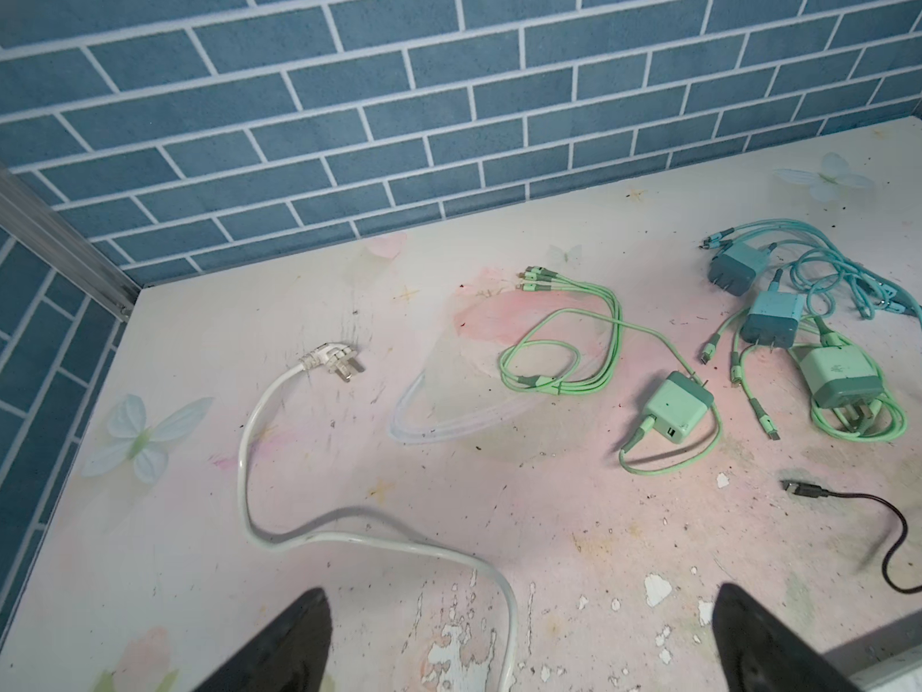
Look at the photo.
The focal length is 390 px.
[request] How far is the green charger near x=678, y=410 from the end effector fingertips? (Unit: centimeters) A rough figure will do.
[reply] 27 cm
